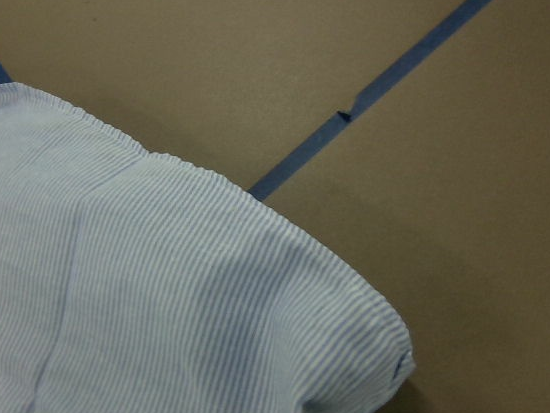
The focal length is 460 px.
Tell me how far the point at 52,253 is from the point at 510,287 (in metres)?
0.197

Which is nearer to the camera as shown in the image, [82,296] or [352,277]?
[352,277]

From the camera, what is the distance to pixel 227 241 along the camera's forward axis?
0.179 m

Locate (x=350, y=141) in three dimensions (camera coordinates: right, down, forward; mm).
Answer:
(37, -32, 226)

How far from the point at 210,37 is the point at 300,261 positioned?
0.548 ft

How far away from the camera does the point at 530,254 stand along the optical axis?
18.6cm

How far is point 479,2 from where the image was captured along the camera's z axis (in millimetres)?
241

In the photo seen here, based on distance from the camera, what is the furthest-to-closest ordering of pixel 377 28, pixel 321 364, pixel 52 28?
pixel 52 28
pixel 377 28
pixel 321 364

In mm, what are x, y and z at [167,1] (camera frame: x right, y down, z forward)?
(-70, -134, 301)

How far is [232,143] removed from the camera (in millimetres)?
242

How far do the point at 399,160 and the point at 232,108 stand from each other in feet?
0.308

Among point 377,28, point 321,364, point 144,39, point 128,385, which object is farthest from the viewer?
point 144,39

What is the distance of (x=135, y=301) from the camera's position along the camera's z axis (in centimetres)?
18.7

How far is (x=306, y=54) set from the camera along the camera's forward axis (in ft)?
0.834

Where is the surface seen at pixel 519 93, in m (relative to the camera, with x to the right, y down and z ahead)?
(0.112, -0.052, 0.216)

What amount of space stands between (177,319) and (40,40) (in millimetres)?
247

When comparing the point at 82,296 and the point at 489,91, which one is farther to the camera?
the point at 489,91

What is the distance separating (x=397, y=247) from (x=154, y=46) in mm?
194

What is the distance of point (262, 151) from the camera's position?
9.26 inches

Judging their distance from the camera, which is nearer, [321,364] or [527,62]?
[321,364]

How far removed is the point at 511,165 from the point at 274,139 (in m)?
0.109

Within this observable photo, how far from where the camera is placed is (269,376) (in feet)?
0.553

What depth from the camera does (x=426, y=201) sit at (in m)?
0.205
